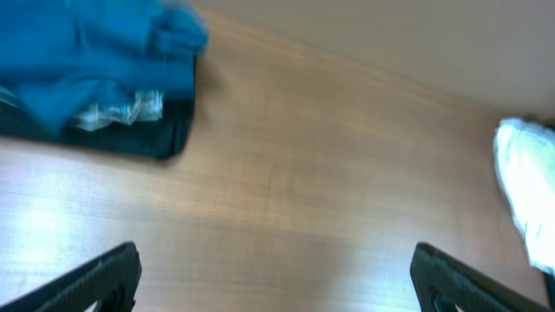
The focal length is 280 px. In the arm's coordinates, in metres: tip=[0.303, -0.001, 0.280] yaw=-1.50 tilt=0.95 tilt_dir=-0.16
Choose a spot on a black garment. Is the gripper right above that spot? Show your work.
Black garment: at (153, 139)
Spot straight below the gripper: (201, 283)
Error right in the picture ≈ -0.086 m
Error up in the picture ≈ 0.169 m
Picture right, in the arm's axes = (cos(yaw), sin(yaw)) = (cos(-1.50), sin(-1.50)) = (0.071, -0.997)
Picture up, in the arm's axes = (-sin(yaw), cos(yaw)) = (0.997, 0.071)
Move = error right × picture right + error up × picture up = -0.086 × (0.071, -0.997) + 0.169 × (0.997, 0.071) = (0.162, 0.098) m
Goal = tip + move = (0.303, -0.001) + (0.162, 0.098) = (0.465, 0.097) m
Distance to move = √(0.162² + 0.098²) = 0.189 m
Lined up (within 0.02 m)? 0.189 ≥ 0.02, so no
